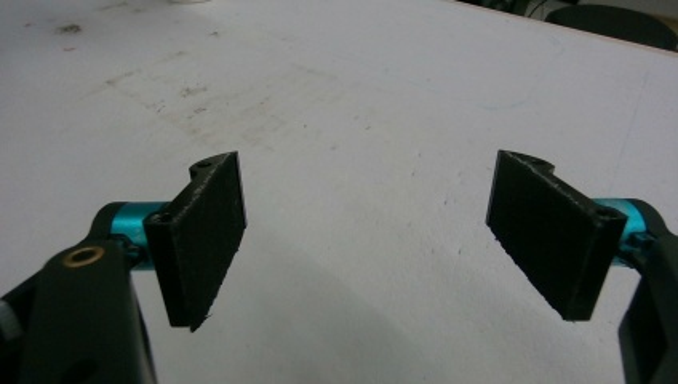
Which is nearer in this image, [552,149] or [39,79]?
[552,149]

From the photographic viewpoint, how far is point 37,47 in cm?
33.6

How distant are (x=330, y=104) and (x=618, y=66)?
10.50 inches

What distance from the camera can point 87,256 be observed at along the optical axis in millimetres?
68

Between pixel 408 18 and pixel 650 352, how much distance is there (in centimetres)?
39.6

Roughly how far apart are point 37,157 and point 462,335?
0.272m

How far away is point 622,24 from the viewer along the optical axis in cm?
93.1

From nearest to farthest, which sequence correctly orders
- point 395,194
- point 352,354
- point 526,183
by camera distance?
point 526,183
point 352,354
point 395,194

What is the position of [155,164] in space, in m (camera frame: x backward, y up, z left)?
(-0.218, 0.017, 0.115)

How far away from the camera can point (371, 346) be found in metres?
0.142

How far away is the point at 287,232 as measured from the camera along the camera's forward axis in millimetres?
182

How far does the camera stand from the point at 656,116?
0.845 feet

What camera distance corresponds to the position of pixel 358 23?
378mm

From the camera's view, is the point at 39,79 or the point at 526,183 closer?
the point at 526,183

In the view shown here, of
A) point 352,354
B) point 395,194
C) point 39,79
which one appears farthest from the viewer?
point 39,79

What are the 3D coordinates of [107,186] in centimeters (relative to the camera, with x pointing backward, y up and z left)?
(-20.5, 0.3, 13.7)

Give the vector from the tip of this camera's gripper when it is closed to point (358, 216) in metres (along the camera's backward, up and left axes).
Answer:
(-0.077, -0.007, -0.002)

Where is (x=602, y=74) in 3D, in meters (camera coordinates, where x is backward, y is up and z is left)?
(-0.302, 0.102, -0.230)

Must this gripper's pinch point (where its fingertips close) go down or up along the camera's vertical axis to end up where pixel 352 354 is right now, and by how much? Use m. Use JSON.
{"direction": "down", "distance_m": 0.059}

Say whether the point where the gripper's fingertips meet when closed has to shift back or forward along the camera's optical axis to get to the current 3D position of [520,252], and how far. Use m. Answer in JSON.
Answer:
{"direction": "back", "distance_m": 0.018}

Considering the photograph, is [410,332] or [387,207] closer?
[410,332]

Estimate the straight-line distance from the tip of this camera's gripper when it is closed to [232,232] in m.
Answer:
0.042

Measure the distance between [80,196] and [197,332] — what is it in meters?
0.119

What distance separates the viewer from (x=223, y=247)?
0.309 feet

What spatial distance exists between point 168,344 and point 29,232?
0.356ft

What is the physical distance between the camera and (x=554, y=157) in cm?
22.4

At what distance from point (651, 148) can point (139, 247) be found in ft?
0.983
